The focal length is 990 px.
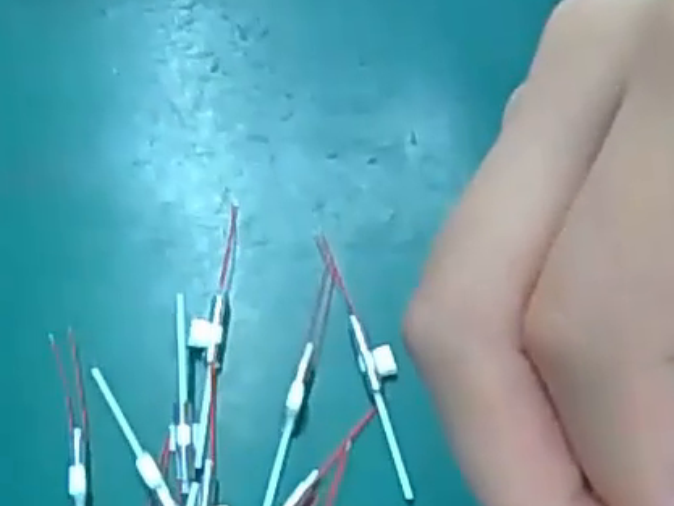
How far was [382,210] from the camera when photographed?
1.089 feet

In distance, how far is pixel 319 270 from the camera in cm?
32.1

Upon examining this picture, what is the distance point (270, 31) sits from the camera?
0.373 meters

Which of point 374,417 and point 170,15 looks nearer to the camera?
point 374,417

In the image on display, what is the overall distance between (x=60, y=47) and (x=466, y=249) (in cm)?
28.3

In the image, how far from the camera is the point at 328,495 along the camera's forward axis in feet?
0.939

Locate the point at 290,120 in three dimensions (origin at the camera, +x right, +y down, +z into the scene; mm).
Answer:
(-17, -47, 354)

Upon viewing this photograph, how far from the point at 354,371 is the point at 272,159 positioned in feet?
0.281

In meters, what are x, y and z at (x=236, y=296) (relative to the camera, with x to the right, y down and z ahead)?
(-0.033, 0.014, 0.319)

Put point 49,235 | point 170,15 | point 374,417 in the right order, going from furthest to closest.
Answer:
point 170,15
point 49,235
point 374,417

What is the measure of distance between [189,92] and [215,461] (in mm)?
139

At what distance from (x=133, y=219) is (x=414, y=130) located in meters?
0.103

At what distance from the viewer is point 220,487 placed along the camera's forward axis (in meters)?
0.288

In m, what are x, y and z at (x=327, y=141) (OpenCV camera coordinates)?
(-0.004, -0.039, 0.350)

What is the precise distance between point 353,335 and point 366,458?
3.9cm

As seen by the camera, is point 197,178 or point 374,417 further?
point 197,178

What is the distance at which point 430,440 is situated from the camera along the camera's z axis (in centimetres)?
29.7

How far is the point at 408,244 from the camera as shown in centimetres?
32.4

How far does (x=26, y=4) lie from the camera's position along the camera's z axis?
38.5 cm

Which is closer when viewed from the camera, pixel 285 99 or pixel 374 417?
pixel 374 417

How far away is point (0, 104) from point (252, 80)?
9.2 centimetres

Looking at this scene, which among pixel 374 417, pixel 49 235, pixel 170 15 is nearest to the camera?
pixel 374 417

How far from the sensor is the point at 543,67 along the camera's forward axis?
13.1cm
